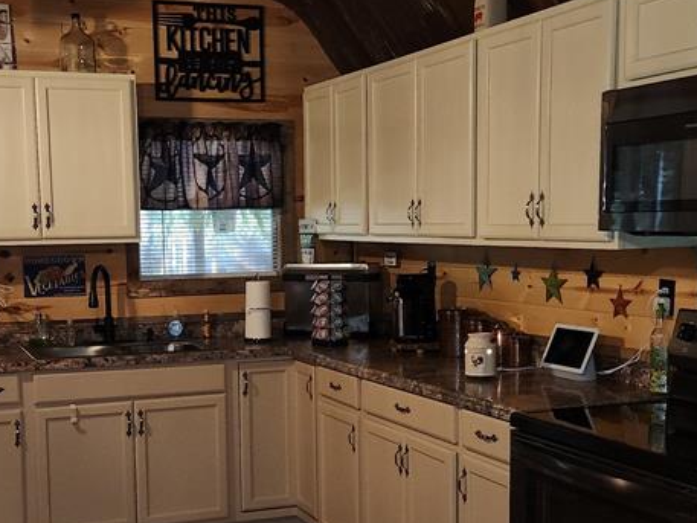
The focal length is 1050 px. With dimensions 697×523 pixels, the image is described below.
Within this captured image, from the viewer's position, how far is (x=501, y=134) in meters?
3.79

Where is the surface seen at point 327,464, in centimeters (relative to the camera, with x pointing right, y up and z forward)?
(-9, -88, 451)

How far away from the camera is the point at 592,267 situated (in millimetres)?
3929

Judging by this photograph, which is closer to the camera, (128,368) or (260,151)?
(128,368)

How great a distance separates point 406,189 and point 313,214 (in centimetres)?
95

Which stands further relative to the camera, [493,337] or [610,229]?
[493,337]

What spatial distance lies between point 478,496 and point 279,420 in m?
1.63

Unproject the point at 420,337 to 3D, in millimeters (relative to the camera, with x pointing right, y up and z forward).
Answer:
(307, -336, 4585)

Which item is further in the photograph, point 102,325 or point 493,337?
point 102,325

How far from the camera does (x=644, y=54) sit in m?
3.09

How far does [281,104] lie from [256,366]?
1.44 m

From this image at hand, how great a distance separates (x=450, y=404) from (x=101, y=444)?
1739mm

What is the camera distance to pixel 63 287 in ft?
16.2

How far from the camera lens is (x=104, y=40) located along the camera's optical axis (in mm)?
4975

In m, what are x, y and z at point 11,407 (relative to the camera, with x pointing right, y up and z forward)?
(-1.42, -0.62, 4.31)

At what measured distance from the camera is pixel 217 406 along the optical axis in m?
4.66

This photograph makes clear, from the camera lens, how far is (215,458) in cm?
468

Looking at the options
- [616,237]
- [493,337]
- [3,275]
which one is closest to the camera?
[616,237]

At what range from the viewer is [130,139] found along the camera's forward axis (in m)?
4.78

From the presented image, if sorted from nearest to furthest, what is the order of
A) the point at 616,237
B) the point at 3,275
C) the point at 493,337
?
the point at 616,237 → the point at 493,337 → the point at 3,275

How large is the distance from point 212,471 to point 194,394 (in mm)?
378

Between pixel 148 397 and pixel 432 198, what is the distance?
1.50 metres

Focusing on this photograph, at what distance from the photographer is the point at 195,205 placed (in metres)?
5.18
